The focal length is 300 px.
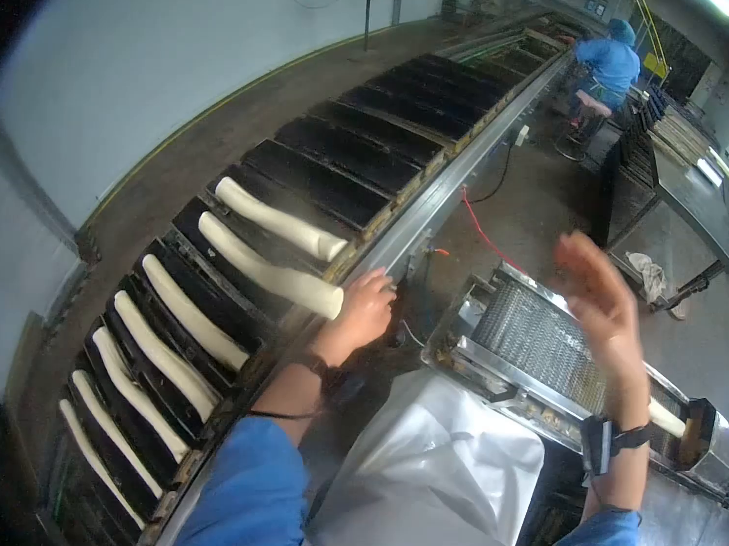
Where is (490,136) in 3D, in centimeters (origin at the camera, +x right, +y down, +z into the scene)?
(35.3, -40.5, 75.6)

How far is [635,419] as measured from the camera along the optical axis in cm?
18.7

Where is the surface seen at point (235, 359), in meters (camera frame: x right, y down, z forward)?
(-0.210, 0.135, 0.436)

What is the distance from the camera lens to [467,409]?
25.30 inches

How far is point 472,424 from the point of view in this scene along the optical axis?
626mm

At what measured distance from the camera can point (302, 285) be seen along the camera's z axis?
43.7 centimetres

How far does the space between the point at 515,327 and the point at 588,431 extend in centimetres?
32.4

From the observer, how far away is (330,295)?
43.4cm

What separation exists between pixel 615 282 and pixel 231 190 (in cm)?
68.7

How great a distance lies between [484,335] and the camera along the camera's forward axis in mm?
536

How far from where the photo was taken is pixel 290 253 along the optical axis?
49.7 centimetres

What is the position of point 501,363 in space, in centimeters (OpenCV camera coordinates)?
(25.0, 16.8, 49.7)

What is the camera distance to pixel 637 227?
1.170m

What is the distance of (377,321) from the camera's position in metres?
0.483

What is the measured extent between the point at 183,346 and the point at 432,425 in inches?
19.38
